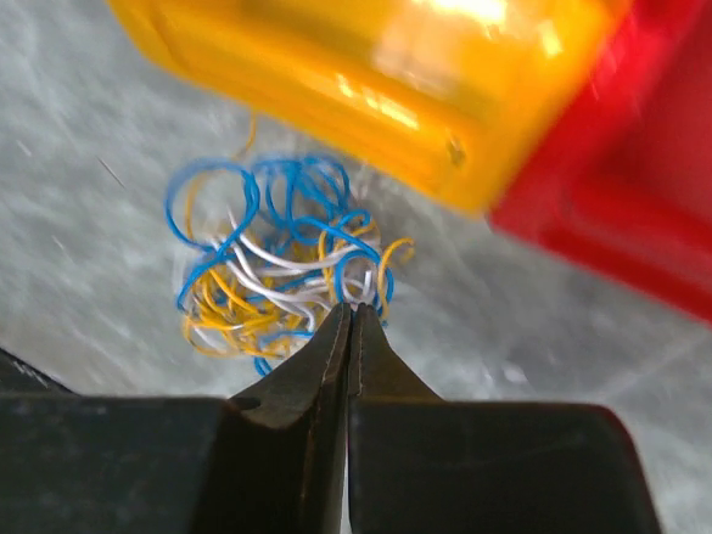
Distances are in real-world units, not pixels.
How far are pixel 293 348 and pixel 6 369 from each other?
180 mm

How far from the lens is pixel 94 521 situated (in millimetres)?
30

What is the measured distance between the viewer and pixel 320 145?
17.9 cm

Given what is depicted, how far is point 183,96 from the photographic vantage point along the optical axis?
18.9 cm

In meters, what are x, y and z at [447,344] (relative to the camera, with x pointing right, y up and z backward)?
(0.036, -0.031, -0.190)

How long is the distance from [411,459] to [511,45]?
0.15 metres

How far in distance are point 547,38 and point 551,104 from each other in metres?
0.01

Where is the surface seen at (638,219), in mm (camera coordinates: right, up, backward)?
(71, 12, -116)

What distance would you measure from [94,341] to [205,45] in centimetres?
17.4

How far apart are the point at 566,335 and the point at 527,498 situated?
16.0 cm

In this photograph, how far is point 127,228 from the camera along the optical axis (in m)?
0.22

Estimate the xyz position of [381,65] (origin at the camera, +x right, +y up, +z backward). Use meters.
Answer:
(0.009, 0.069, -0.162)

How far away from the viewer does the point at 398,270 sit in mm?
186

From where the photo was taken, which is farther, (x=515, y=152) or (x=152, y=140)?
(x=152, y=140)

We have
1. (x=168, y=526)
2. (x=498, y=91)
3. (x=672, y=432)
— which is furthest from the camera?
(x=672, y=432)

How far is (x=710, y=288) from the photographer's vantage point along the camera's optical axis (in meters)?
0.12

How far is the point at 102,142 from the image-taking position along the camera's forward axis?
0.677 feet

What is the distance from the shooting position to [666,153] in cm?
14.5

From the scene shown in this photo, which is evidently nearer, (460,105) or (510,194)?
(510,194)

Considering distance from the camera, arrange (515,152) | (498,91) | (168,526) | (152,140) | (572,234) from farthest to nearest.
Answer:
1. (152,140)
2. (498,91)
3. (572,234)
4. (515,152)
5. (168,526)

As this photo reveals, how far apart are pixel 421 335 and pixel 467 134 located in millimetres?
94

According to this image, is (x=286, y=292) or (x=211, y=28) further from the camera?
(x=286, y=292)

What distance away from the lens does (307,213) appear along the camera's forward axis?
7.43 inches
